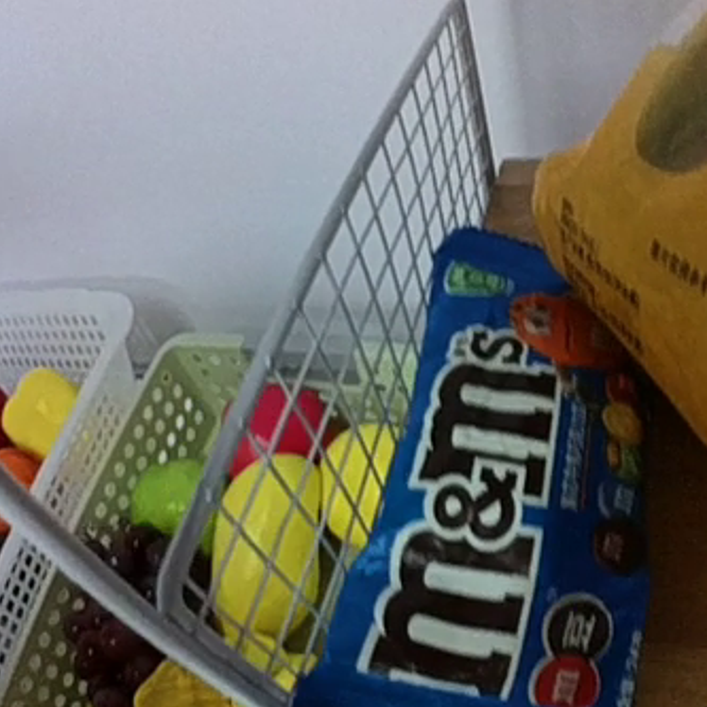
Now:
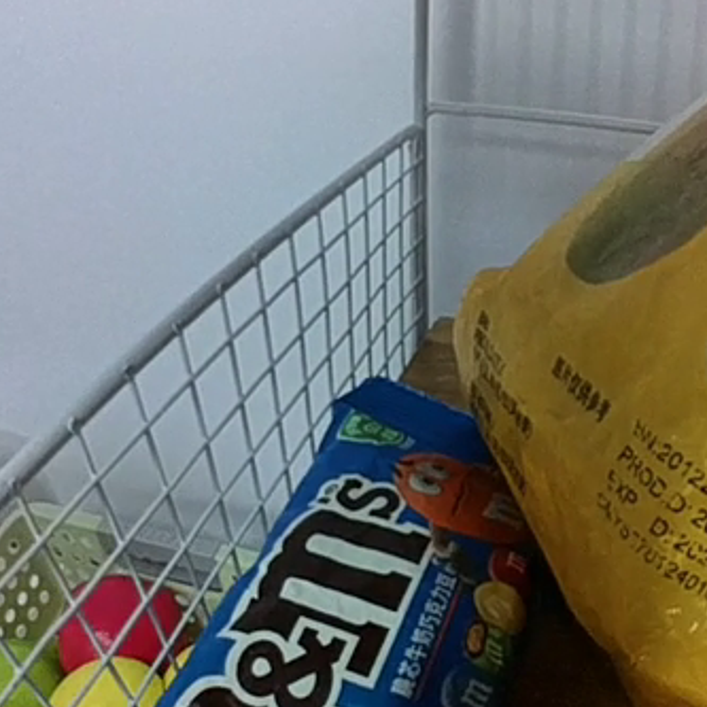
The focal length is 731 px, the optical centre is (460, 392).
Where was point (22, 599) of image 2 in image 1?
[180, 422]
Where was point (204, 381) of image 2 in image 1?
[322, 199]
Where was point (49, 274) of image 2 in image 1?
[163, 131]
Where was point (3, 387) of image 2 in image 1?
[133, 238]
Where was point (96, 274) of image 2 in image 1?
[208, 123]
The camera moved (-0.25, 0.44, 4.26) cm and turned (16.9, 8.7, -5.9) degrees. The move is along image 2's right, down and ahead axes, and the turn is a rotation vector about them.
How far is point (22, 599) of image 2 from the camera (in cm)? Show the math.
Match in image 1: (180, 422)
Lens distortion: too large to triangulate
Estimated depth ≈ 37.9 cm
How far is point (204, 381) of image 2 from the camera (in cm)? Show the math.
Match in image 1: (322, 199)
Lens distortion: too large to triangulate
Estimated depth ≈ 37.5 cm
